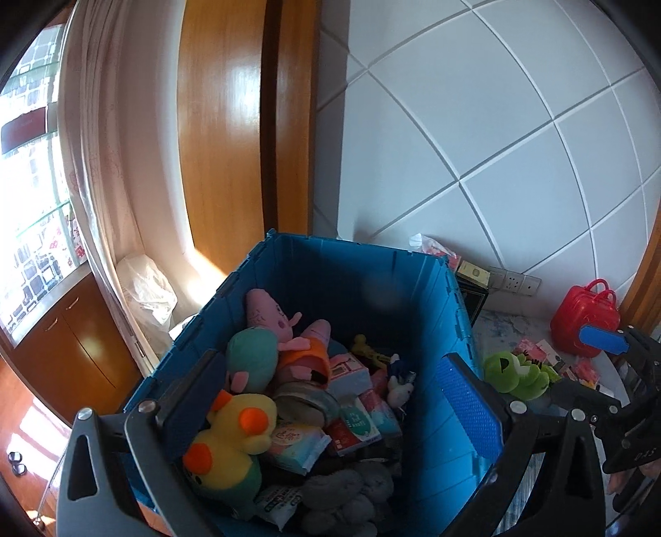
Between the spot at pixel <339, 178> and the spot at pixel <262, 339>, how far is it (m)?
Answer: ~0.547 m
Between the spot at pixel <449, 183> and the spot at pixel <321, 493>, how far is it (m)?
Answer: ~0.793 m
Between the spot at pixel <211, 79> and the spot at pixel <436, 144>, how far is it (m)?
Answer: ~0.664 m
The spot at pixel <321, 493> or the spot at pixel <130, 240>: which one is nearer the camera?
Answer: The spot at pixel <321, 493>
